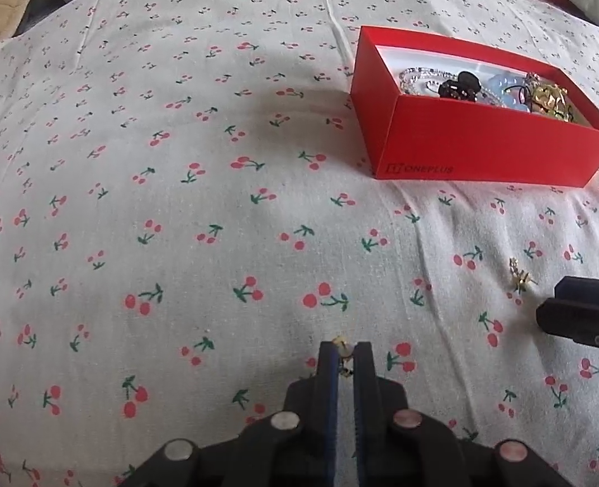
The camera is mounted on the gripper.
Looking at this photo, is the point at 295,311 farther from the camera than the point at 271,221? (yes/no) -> no
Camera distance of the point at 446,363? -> The z-distance from the camera to the point at 446,363 is 126 millimeters.
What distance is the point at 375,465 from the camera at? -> Along the camera's viewing axis, the point at 375,465 is 58 millimeters out.
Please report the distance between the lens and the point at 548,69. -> The distance between the lens and the point at 548,69 is 202 millimeters.
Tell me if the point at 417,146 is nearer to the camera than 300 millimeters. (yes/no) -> yes
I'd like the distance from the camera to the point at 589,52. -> Seen from the camera, the point at 589,52 lies at a depth of 343 millimeters.
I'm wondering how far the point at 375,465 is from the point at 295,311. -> Measured point to point, the point at 295,311 and the point at 375,465 are 85 millimeters apart.
